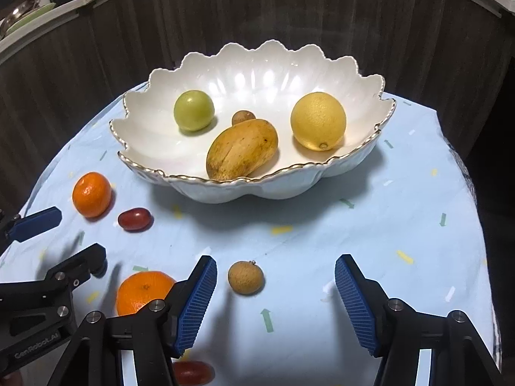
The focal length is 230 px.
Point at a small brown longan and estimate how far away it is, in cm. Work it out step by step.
Position in the image: (246, 277)
Opposite edges: (227, 278), (265, 278)
Size in pixels = 265 - 227 = 38 px
Physical size ≈ 2.4 cm
Distance = focal length × physical size / size in pixels = 230 × 2.4 / 38 = 14.5 cm
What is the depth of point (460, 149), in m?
0.56
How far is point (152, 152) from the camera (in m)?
0.21
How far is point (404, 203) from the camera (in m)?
0.18
